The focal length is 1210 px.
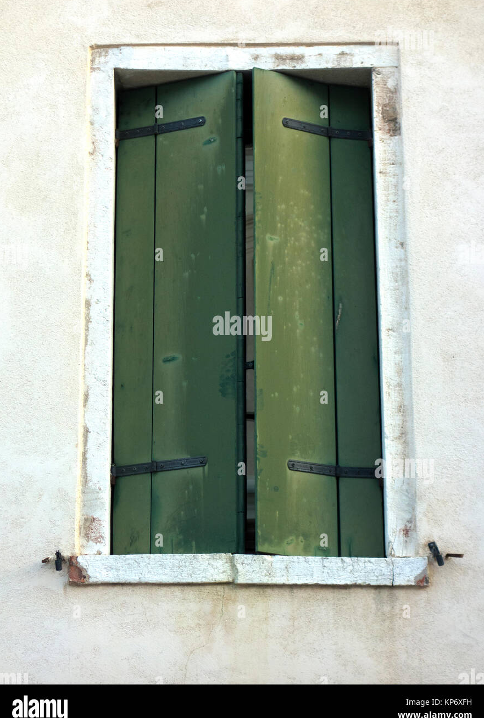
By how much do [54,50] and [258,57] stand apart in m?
1.07

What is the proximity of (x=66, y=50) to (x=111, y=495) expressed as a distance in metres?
2.33

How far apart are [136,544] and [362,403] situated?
4.23ft

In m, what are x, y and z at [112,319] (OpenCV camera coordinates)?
(-0.64, -0.19, 6.02)

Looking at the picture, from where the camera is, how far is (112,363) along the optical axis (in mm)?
6024

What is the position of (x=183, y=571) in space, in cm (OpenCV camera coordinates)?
(-27, 97, 553)

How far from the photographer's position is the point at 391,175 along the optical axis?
6.09m

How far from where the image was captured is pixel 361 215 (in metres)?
6.18

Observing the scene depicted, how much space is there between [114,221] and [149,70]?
2.67 feet

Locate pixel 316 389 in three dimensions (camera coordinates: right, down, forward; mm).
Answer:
(362, 147, 5915)

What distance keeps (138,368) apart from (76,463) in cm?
59

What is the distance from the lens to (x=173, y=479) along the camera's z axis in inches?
230

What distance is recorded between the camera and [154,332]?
6.04 metres

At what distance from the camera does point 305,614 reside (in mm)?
5456

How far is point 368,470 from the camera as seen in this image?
5.83m

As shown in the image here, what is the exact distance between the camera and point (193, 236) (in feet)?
20.1
